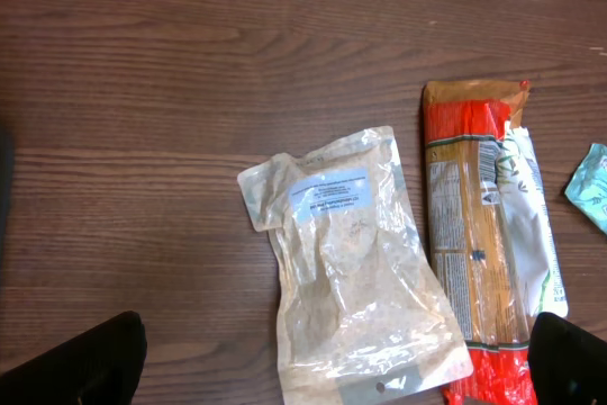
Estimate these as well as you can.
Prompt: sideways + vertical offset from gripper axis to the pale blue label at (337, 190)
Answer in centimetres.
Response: 0.6 cm right and 5.5 cm down

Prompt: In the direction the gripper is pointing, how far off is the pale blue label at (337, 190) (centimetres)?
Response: 21.4 cm

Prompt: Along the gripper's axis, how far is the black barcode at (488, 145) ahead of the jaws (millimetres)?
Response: 232 mm

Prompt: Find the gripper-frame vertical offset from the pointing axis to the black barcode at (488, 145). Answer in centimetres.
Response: 2.1 cm down

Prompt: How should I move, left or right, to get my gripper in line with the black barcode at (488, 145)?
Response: Right

